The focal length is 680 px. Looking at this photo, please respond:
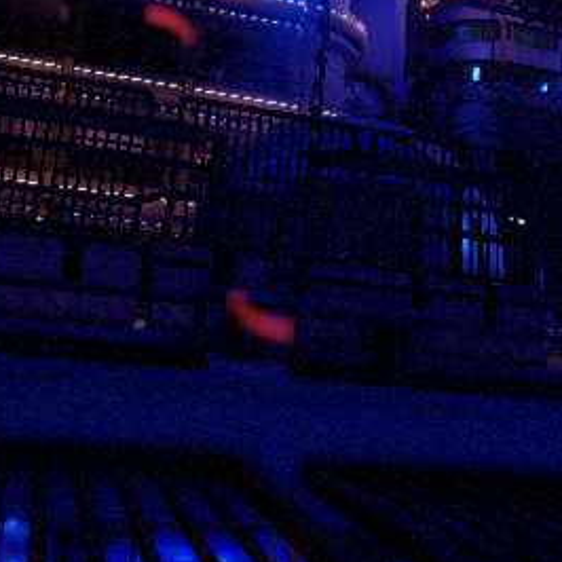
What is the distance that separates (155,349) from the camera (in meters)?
3.52

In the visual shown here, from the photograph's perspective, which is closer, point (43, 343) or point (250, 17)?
point (43, 343)

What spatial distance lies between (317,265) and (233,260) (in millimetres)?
4749

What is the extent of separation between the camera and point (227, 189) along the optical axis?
143 inches

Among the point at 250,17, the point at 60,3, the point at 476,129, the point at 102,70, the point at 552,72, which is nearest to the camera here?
the point at 60,3

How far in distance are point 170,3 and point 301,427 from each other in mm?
26278

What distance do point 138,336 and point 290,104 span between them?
22.3 m

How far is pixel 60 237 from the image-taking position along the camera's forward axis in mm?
3375

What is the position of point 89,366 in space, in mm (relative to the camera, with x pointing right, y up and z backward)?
(-915, -379, -3246)

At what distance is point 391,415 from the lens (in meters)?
3.76

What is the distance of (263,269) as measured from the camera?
811cm

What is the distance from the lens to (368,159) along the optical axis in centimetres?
389

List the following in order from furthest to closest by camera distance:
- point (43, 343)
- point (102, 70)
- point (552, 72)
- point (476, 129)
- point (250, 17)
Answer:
point (552, 72) > point (476, 129) > point (250, 17) > point (102, 70) > point (43, 343)

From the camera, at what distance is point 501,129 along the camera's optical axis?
37092 millimetres

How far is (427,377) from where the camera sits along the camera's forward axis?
159 inches

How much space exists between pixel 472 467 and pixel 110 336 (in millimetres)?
4051

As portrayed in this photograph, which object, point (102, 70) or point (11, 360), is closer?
point (11, 360)

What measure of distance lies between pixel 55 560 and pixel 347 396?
1.59 meters

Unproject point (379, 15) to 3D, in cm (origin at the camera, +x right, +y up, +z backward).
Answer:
(590, 1611, -3934)

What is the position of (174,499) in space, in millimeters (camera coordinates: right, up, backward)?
(-415, -783, -2700)

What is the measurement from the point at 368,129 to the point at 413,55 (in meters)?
36.0

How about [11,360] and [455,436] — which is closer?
[11,360]

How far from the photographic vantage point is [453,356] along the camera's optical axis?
29.0 feet
